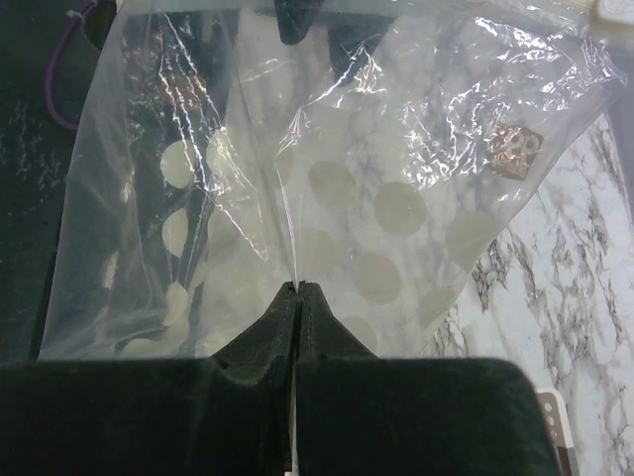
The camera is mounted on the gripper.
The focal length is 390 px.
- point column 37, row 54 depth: 44.7cm
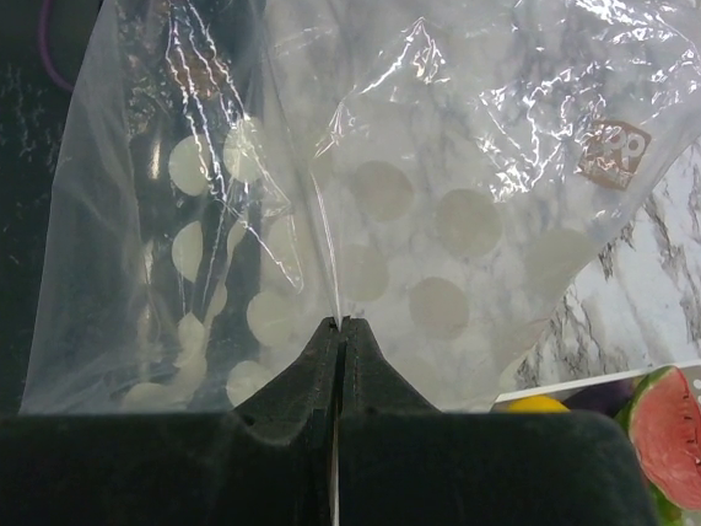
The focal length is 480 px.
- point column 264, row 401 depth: 8.4cm
